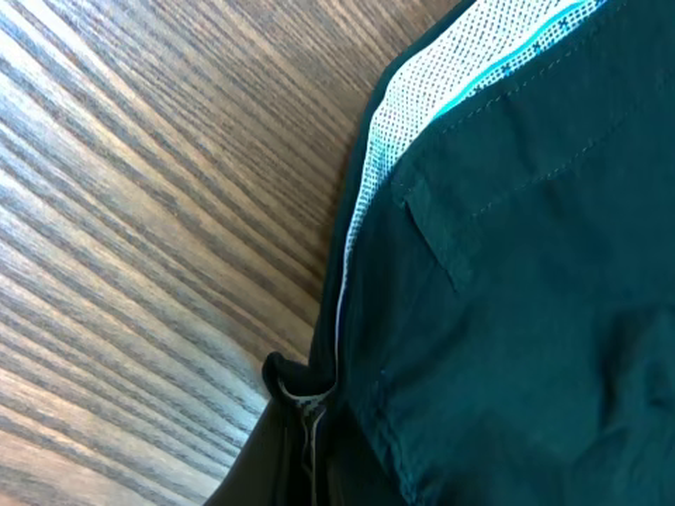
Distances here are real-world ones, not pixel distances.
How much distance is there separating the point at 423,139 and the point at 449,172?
14mm

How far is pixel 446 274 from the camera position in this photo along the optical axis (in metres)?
0.154

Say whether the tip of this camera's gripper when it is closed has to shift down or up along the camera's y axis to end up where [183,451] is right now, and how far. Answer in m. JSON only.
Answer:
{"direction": "down", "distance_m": 0.035}

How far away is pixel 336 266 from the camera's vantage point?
14.2 centimetres

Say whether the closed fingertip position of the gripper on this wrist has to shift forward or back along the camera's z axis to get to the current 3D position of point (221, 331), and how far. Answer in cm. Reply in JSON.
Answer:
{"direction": "forward", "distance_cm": 4.6}

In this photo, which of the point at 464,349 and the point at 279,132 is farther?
the point at 464,349

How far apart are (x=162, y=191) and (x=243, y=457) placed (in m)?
0.077

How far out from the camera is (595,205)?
16.1 centimetres

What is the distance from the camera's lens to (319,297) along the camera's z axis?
0.489ft

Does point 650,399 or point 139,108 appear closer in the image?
point 139,108

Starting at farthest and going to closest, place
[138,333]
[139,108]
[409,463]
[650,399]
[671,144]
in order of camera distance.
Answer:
[650,399]
[409,463]
[671,144]
[138,333]
[139,108]

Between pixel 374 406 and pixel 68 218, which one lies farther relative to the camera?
pixel 374 406

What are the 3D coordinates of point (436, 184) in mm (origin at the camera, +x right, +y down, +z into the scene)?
(30, -21, 141)

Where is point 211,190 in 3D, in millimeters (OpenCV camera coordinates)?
(-34, -17, 122)

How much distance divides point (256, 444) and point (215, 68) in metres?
0.088

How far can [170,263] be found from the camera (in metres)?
0.126

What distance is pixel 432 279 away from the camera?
0.153 m

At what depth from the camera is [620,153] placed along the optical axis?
157 mm

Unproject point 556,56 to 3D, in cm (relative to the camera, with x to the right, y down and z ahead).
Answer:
(6.4, -5.8, 13.7)

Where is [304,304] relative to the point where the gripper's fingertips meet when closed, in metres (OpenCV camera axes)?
(-0.005, -0.017, 0.053)

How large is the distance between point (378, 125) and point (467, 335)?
0.273 ft

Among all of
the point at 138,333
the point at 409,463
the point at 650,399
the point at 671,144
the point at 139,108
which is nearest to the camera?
the point at 139,108

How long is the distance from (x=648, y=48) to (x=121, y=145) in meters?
0.158

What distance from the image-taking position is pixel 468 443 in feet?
0.629

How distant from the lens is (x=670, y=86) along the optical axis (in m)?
0.153

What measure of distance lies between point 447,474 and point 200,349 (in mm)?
123

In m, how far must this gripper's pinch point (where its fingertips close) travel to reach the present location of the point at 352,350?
0.061
